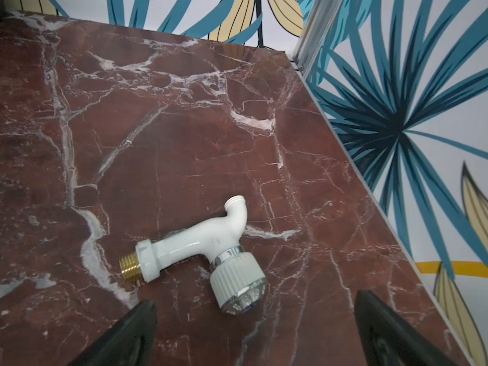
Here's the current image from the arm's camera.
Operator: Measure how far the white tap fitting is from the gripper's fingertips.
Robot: About 8.0 centimeters.
